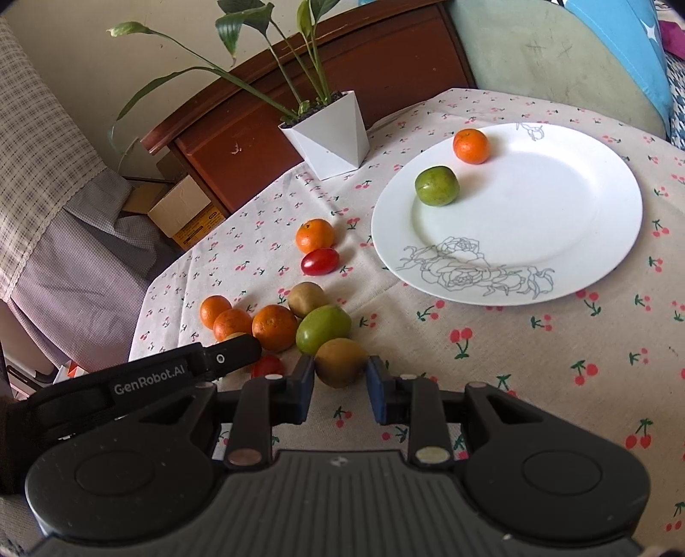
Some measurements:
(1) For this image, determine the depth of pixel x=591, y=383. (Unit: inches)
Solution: 4.2
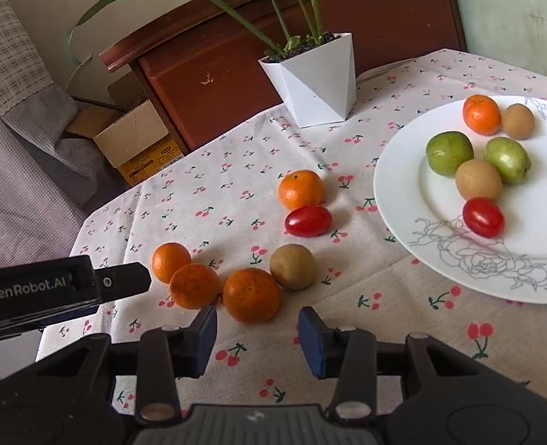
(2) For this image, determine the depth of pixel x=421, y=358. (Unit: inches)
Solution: 2.9
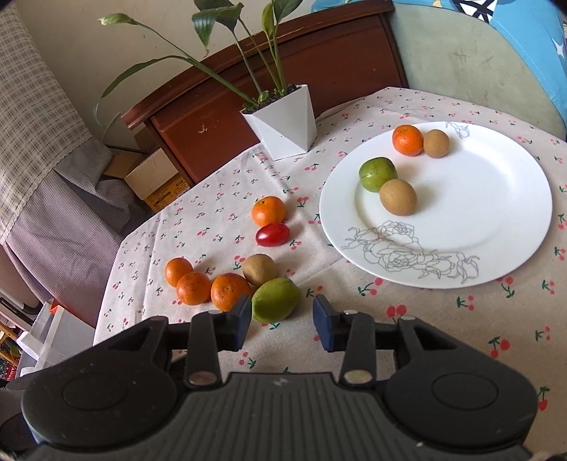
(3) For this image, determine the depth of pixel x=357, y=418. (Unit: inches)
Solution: 1.7
